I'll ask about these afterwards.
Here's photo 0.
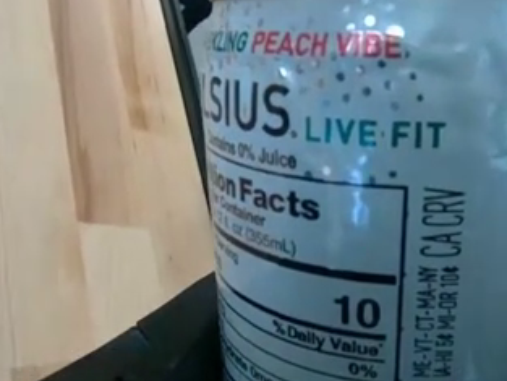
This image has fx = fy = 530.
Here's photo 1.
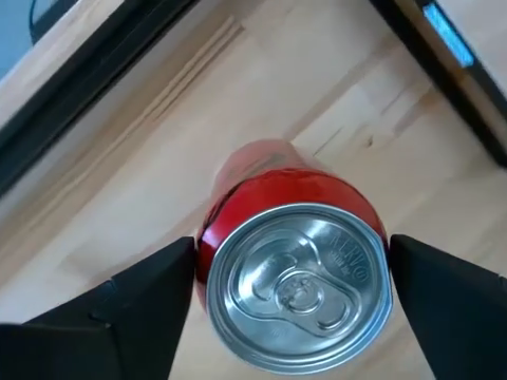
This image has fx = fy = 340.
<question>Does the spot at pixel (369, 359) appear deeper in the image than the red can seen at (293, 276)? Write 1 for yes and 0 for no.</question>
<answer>1</answer>
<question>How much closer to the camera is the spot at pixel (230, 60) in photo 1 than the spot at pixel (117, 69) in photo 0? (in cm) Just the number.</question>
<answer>16.6</answer>
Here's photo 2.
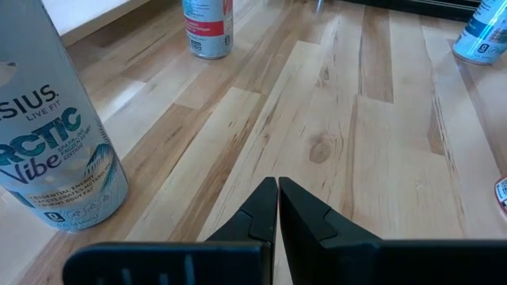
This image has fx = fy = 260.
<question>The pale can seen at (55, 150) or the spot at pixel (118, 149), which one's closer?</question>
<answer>pale can seen at (55, 150)</answer>
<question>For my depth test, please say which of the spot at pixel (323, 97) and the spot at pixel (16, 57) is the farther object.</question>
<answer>spot at pixel (323, 97)</answer>
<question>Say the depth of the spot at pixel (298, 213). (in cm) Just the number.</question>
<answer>7.3</answer>
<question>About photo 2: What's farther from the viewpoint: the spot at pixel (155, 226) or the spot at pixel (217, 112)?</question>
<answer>spot at pixel (217, 112)</answer>
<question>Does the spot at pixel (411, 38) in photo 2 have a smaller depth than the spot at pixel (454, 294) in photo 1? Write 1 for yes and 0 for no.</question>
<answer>0</answer>
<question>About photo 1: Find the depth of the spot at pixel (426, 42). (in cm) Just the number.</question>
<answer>19.8</answer>
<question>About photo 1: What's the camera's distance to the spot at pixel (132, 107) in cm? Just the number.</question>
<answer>20.3</answer>
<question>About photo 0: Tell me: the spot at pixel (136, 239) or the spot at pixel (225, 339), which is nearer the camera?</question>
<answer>spot at pixel (225, 339)</answer>
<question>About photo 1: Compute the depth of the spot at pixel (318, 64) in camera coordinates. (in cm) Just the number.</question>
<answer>20.1</answer>
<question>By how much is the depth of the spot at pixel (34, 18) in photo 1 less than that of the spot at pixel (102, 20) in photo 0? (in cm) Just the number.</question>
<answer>18.0</answer>
